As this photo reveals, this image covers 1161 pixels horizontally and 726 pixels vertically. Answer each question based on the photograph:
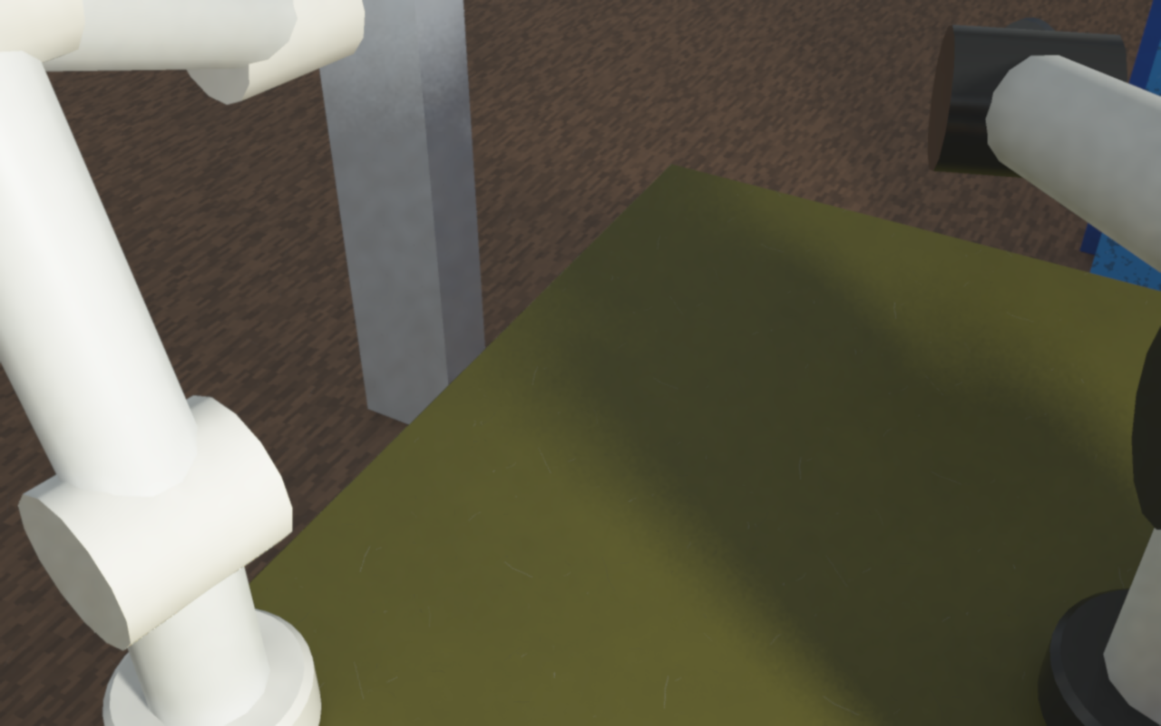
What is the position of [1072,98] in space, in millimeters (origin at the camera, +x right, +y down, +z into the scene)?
(249, -134, 623)

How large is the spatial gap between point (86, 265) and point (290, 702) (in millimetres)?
235

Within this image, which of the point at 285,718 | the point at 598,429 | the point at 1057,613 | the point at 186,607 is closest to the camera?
the point at 186,607

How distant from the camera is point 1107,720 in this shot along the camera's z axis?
566 millimetres

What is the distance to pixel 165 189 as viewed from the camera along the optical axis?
98.79 inches

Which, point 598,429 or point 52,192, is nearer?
point 52,192

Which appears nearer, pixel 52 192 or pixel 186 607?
pixel 52 192

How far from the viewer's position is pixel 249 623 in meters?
0.56

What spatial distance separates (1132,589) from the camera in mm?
564

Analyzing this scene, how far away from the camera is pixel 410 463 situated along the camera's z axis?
2.480 ft

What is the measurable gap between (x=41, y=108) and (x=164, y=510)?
0.16 m

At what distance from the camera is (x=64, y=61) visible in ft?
1.59

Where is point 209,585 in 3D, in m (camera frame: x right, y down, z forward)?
(-0.153, 0.092, 0.508)

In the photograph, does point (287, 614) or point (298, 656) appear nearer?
point (298, 656)

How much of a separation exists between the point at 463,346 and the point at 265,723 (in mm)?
1280

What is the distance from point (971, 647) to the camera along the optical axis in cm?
64.3

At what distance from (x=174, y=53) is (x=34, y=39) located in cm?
13.4

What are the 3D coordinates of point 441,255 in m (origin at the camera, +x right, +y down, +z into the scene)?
(-0.192, -0.148, 1.694)

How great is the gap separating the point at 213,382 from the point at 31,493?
157.8 centimetres

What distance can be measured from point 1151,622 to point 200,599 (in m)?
0.41

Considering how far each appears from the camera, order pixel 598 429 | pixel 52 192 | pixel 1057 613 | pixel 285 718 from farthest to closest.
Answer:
pixel 598 429 → pixel 1057 613 → pixel 285 718 → pixel 52 192

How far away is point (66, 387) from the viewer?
0.46 meters

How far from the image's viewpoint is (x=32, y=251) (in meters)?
0.44
